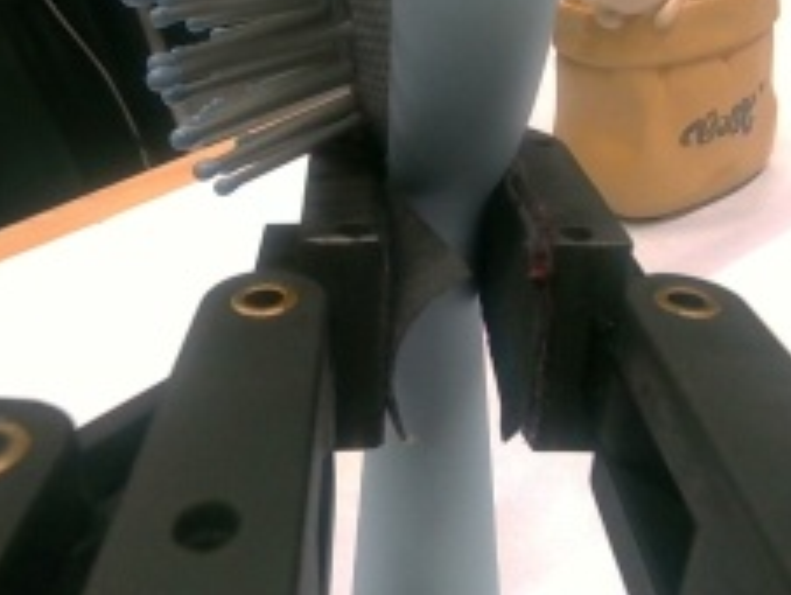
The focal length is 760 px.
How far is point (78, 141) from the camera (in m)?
1.532
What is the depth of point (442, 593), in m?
0.112
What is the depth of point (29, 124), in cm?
144.3
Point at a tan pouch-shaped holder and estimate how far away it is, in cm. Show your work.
Position in the image: (666, 103)
Edges: (558, 84), (771, 84)
Size in the image = 771 - 558 = 213 px
Real size ~ 7.4 cm
Depth = focal length * real size / size in the image = 760 * 7.4 / 213 = 26.4 cm
